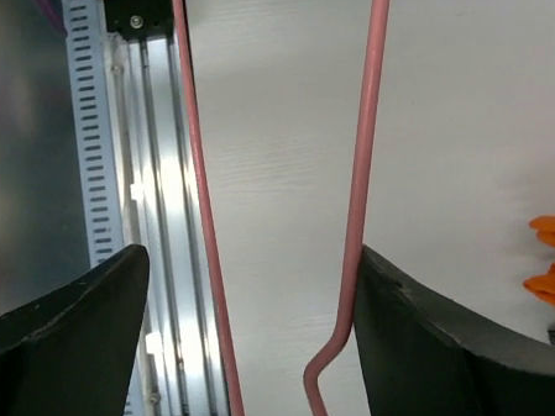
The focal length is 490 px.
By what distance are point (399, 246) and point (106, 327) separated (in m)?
0.418

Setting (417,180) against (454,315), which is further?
(417,180)

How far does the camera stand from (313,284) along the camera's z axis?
50.0cm

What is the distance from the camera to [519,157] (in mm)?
482

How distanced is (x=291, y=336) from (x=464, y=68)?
1.055ft

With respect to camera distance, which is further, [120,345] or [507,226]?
[507,226]

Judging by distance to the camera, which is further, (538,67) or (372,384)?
(538,67)

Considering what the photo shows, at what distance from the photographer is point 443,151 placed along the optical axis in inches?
19.16

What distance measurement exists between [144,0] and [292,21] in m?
0.156

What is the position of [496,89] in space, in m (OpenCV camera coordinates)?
(0.216, -0.118, 0.481)

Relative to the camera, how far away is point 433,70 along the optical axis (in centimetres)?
48.5

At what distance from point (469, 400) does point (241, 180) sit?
1.441 feet

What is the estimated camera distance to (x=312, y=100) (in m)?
0.493

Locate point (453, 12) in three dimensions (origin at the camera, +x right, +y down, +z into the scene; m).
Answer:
(0.175, -0.196, 0.481)

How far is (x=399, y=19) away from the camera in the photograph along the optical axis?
19.09 inches

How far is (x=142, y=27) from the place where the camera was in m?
0.491

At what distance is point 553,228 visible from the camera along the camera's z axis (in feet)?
1.239

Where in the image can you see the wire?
[367,110]
